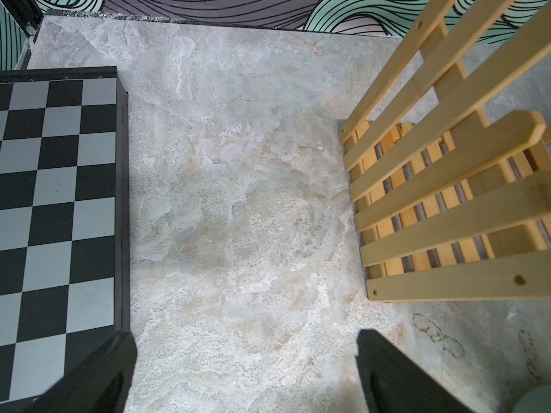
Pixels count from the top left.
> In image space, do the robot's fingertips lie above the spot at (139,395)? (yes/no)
yes
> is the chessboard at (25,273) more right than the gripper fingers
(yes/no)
no
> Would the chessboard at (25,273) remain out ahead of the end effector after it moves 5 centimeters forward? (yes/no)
yes
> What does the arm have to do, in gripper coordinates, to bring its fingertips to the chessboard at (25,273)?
left: 18.4 centimeters, down: 4.3 centimeters, forward: 8.9 centimeters
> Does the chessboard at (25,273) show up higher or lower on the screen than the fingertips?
higher
